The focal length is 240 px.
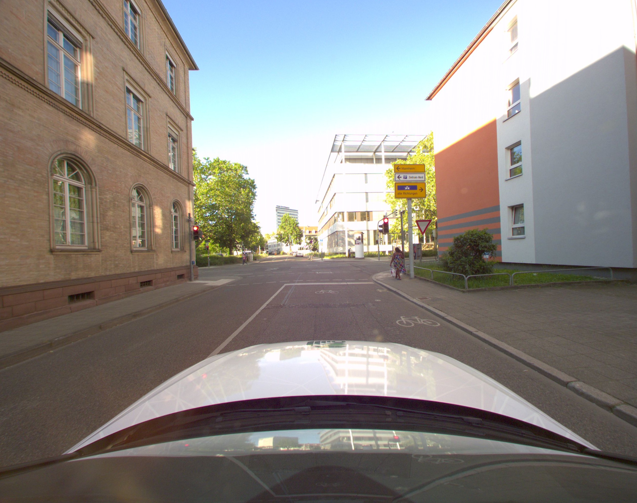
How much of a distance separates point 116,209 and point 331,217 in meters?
47.9

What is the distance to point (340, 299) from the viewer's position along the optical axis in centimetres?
768

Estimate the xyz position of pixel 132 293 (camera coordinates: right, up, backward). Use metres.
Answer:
(-7.35, -1.64, -9.19)

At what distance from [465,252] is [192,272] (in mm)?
14009

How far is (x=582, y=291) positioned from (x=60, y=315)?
14.1 m

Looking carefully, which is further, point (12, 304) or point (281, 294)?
point (281, 294)

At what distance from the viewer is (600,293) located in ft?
20.0

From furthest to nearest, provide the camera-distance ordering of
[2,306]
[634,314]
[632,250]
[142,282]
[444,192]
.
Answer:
[444,192]
[142,282]
[632,250]
[2,306]
[634,314]

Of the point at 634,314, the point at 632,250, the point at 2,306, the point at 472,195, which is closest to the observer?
the point at 634,314

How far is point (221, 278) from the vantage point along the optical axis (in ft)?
52.6

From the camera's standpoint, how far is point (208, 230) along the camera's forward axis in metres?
37.6

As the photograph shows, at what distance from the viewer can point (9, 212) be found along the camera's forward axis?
545 centimetres

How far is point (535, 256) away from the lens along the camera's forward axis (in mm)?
10183

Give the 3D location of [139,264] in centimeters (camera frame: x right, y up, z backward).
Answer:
(-759, -60, -985)

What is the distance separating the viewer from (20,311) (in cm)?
555

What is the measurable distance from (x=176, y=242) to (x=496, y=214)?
17322mm

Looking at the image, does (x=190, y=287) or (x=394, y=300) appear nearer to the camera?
(x=394, y=300)

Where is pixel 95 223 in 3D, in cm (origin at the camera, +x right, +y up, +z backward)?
(-745, 87, -780)

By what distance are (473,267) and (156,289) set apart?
1300 centimetres

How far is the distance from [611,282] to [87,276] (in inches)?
641

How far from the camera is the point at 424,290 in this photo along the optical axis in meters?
8.31

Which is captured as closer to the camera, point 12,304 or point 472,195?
point 12,304

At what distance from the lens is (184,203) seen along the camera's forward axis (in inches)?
548
